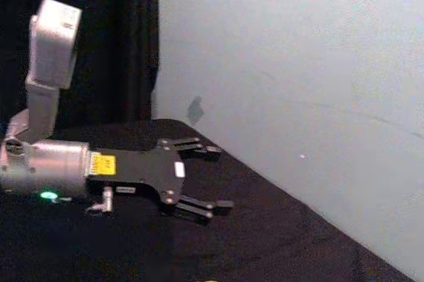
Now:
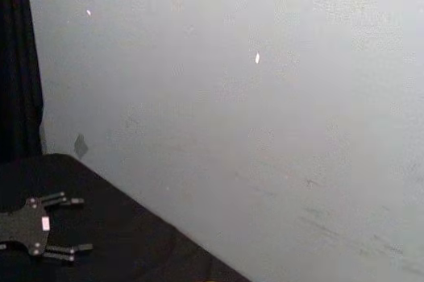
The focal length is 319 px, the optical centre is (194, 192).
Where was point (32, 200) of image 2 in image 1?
[164, 141]
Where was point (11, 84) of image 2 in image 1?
[131, 43]
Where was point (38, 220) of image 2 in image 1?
[171, 165]
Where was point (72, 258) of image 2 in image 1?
[209, 214]
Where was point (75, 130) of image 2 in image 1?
[190, 92]
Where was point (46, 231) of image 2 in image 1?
[180, 178]
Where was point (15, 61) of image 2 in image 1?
[137, 19]
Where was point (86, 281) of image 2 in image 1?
[208, 250]
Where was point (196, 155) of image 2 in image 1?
[353, 113]
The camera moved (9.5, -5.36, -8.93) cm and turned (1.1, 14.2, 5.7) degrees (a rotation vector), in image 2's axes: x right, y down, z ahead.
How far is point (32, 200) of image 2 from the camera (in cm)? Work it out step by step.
Same point in image 1: (164, 141)
Lens distortion: small
Without the rotation = (164, 141) rotated by (-1.1, -14.2, -5.7) degrees = (76, 152)
Disparity in y = 152 − 200 = -48 px
Pixels from centre = 152 − 192 = -40 px
Depth = (focal length × move down − pixels from centre × move ahead) / disparity = (319 × (-5.36) − (-40) × (-8.93)) / (-48) = (-1709.84 − 357.2) / (-48) = -2067.04 / (-48) = 43.1 cm
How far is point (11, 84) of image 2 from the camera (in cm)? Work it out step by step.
Same point in image 1: (131, 43)
Lens distortion: small
Without the rotation = (131, 43) rotated by (-1.1, -14.2, -5.7) degrees = (28, 49)
Disparity in y = 49 − 84 = -35 px
Pixels from centre = 49 − 192 = -143 px
Depth = (focal length × move down − pixels from centre × move ahead) / disparity = (319 × (-5.36) − (-143) × (-8.93)) / (-35) = (-1709.84 − 1276.99) / (-35) = -2986.83 / (-35) = 85.3 cm
